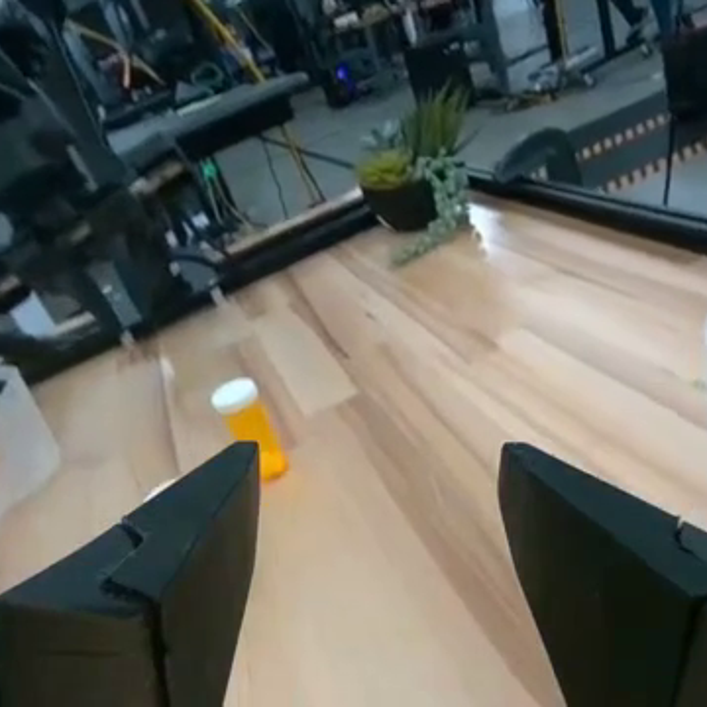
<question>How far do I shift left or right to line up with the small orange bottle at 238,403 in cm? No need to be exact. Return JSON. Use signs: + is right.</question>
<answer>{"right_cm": -6}</answer>
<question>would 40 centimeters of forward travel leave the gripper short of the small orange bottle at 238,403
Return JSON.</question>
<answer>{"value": false}</answer>
